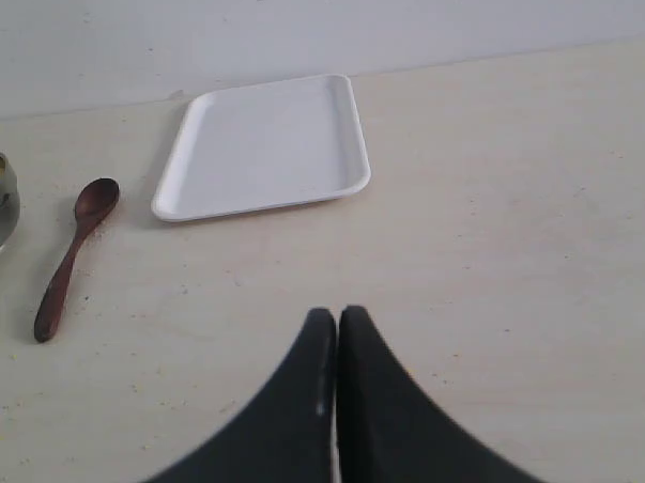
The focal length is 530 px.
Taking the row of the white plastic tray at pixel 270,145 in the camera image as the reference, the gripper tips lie below it.
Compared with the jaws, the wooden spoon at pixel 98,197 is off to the left.
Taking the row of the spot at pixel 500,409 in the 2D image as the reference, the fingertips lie above it.
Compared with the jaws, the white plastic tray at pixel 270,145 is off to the left.
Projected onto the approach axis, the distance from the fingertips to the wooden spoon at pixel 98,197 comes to 14.3 inches.
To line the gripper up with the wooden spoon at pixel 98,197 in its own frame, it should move 8.6 inches to the left and 3.7 inches down.
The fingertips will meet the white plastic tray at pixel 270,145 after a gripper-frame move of 2.6 inches to the left, 2.4 inches down and 16.9 inches forward.
